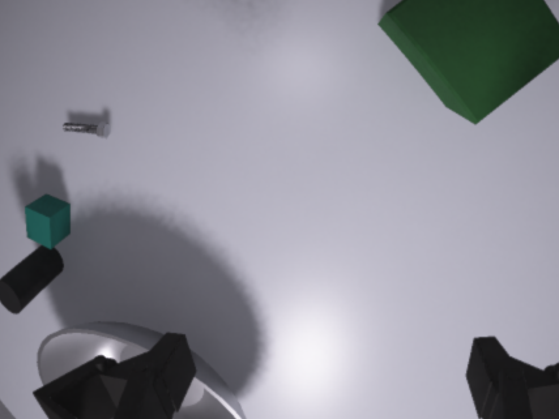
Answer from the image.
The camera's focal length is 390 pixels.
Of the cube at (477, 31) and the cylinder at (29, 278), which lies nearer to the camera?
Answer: The cube
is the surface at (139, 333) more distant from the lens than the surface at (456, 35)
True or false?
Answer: True
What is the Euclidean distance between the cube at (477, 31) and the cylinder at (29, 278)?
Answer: 26.7 centimeters
